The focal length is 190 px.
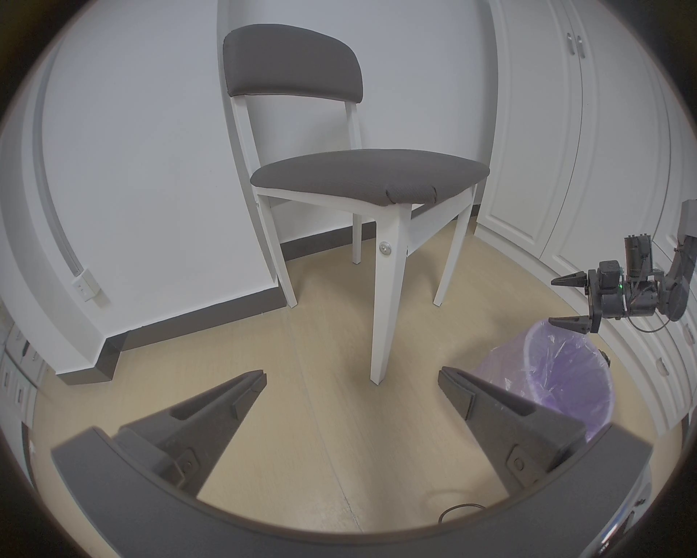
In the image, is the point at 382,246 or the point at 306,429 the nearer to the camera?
the point at 382,246

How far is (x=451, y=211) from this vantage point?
0.877ft

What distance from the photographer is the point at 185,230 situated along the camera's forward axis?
371 mm

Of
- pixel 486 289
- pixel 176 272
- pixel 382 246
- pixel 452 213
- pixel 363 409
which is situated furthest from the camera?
pixel 486 289

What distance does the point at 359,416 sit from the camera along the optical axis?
0.36 metres

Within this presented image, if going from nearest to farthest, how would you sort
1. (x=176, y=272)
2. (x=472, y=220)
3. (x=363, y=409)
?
(x=363, y=409) → (x=176, y=272) → (x=472, y=220)

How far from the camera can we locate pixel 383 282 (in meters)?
0.21

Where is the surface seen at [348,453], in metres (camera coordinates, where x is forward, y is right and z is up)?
(0.300, -0.001, -0.353)

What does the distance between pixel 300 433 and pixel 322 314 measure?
0.34 metres

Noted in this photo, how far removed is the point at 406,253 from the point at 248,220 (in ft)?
1.35

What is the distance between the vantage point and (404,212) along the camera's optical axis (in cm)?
15.6

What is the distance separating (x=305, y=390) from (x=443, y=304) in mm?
497

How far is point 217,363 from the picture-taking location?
0.46 meters

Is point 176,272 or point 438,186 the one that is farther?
point 176,272

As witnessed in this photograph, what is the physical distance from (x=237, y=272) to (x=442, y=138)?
108.7 centimetres

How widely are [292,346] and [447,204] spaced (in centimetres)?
50.0

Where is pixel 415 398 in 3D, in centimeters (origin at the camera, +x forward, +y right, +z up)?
(37.9, 15.5, -27.4)

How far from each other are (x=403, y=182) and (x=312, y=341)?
482 mm

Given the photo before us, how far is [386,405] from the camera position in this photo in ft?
1.23

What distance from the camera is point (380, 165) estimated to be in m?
0.18

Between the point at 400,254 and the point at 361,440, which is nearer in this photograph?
the point at 400,254

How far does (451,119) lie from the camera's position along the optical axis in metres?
0.69

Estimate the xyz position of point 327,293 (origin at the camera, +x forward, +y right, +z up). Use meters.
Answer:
(0.664, -0.076, -0.046)
